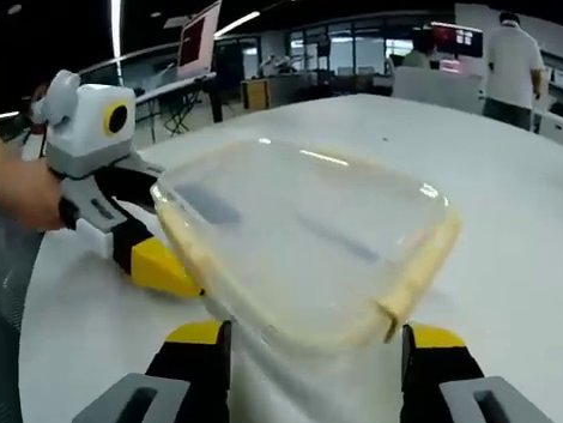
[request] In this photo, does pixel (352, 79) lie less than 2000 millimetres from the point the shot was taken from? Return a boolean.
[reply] False
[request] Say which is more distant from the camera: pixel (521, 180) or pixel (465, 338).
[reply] Pixel (521, 180)
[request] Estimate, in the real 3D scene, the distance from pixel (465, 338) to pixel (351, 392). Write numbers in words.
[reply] Seventy-four millimetres
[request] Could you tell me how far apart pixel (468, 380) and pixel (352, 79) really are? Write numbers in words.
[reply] Five thousand one hundred fifty-six millimetres
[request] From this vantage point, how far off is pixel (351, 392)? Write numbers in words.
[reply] Ninety-nine millimetres
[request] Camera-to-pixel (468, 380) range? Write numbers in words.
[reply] Forty-nine millimetres
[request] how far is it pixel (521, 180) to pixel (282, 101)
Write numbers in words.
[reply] Five thousand seventy-three millimetres
